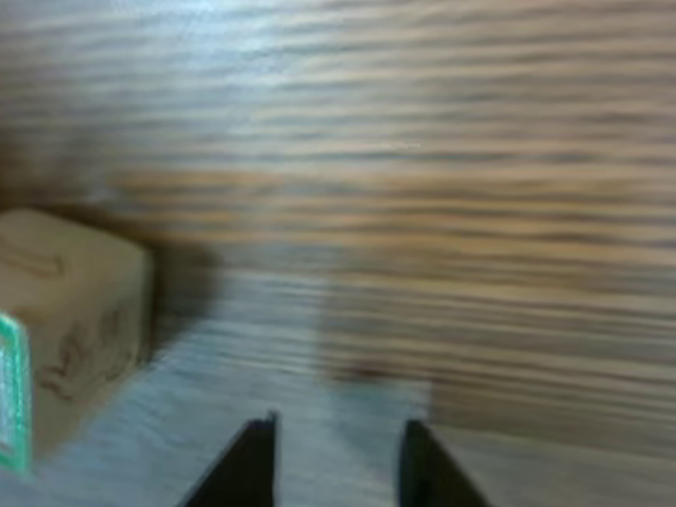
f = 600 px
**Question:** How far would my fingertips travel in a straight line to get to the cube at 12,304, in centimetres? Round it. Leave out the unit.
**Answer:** 5

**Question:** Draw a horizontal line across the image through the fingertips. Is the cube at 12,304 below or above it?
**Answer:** above

